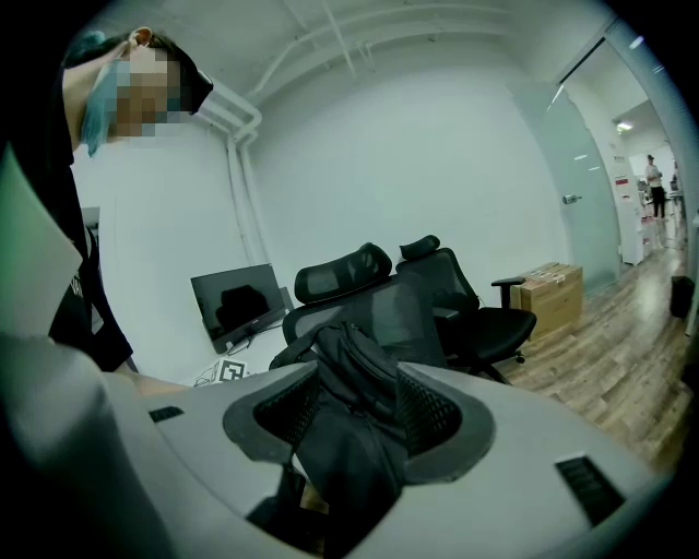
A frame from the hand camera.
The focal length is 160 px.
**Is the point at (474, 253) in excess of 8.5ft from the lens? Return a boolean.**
False

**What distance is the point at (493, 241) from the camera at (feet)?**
4.0ft.

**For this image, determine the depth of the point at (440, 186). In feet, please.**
4.0ft.

